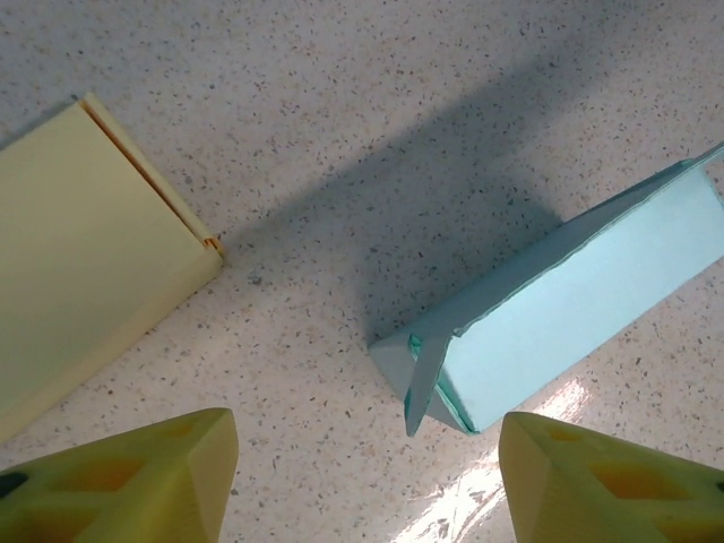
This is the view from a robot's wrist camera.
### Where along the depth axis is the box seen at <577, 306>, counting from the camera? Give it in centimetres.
17.0 cm

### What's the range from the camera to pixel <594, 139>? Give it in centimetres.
30.5 cm

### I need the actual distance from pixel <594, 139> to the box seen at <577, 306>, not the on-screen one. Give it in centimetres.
18.8 cm

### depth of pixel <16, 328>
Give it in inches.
7.7 in

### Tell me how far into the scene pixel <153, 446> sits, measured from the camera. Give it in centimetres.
7.3 cm

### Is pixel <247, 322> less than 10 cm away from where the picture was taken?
No

